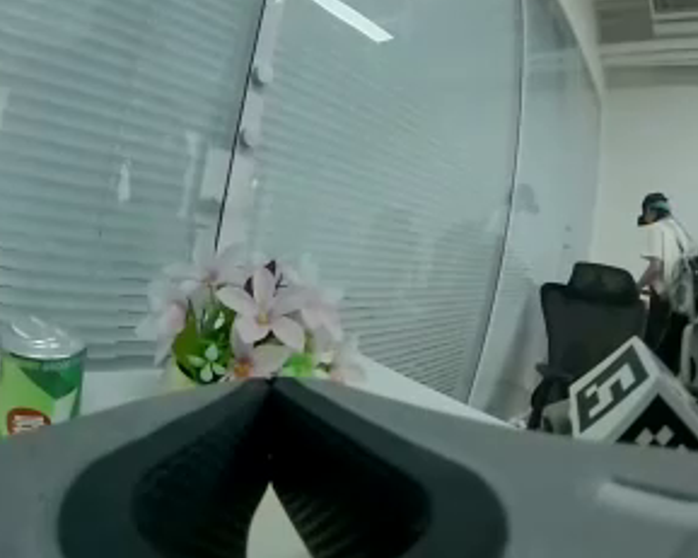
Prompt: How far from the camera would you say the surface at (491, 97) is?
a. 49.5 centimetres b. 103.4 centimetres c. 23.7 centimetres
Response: b.

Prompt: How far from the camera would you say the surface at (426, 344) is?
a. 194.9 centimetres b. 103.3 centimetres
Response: b.

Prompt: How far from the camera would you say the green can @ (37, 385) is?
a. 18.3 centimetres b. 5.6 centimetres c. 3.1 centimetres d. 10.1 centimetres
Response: a.

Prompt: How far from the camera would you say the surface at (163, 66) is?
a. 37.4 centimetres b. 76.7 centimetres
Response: a.

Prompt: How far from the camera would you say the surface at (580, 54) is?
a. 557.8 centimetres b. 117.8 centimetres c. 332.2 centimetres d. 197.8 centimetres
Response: d.

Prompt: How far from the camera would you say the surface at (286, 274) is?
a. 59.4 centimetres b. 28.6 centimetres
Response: b.

